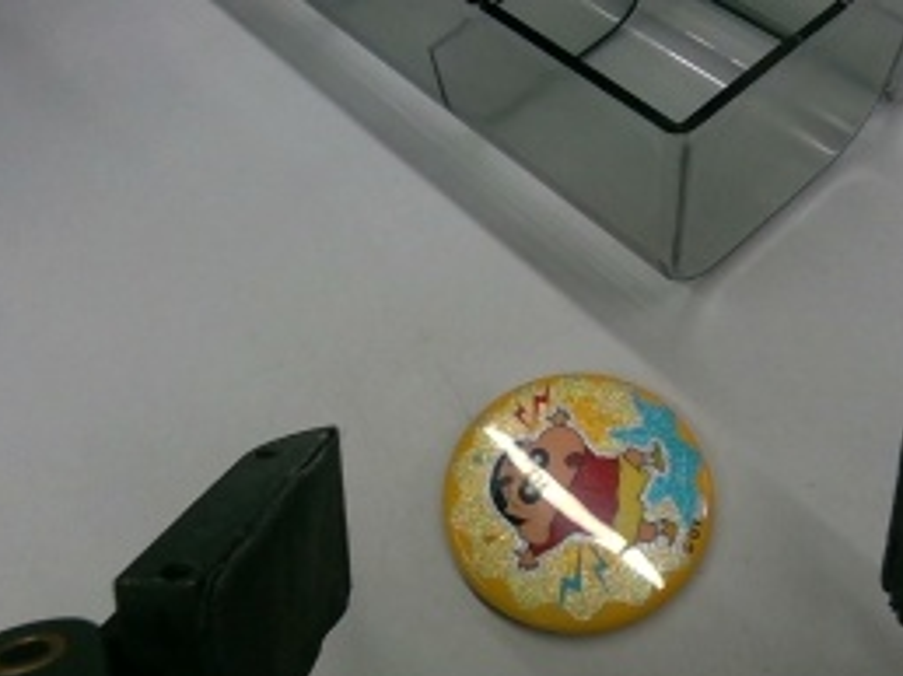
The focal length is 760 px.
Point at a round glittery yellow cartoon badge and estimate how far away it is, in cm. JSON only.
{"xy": [579, 474], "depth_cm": 12.2}
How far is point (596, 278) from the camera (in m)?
0.147
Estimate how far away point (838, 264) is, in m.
0.143
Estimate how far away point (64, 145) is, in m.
0.179
